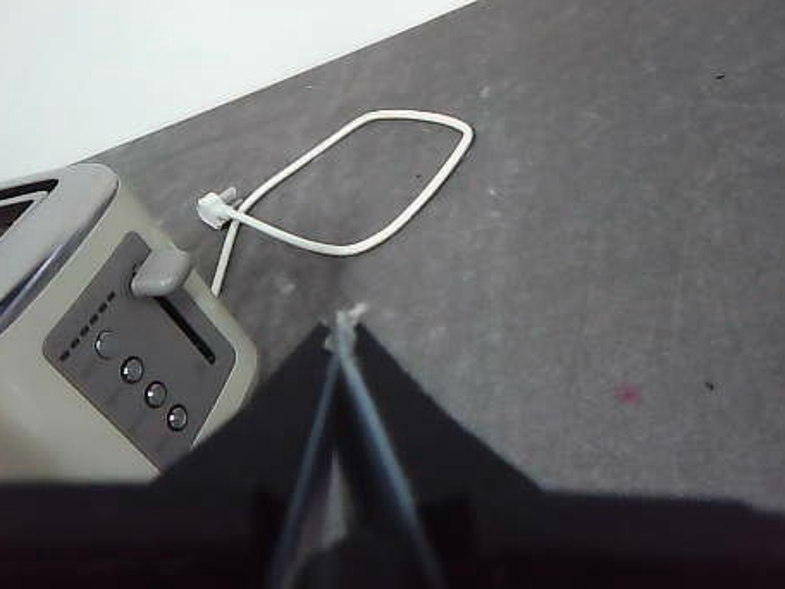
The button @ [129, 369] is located 29.6 centimetres from the end effector's fingertips.
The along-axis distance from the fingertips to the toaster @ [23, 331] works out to 19.3 centimetres.
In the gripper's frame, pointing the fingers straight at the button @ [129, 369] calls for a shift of 11.3 centimetres to the left and 15.9 centimetres down.
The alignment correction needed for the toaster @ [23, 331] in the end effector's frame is 15.0 centimetres to the left and 11.8 centimetres down.
